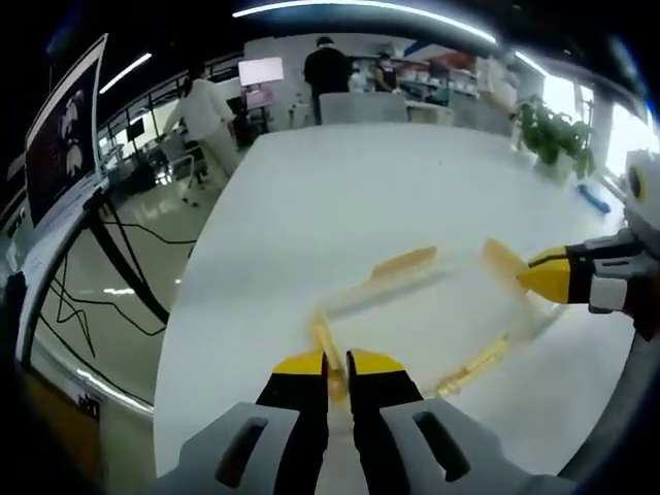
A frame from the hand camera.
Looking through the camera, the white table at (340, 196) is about 35.3cm away.
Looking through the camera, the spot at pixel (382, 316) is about 18.6cm away.
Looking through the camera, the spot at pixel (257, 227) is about 30.6cm away.
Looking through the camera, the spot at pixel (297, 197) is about 36.1cm away.
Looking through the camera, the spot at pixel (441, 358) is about 14.8cm away.
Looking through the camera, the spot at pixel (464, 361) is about 14.1cm away.
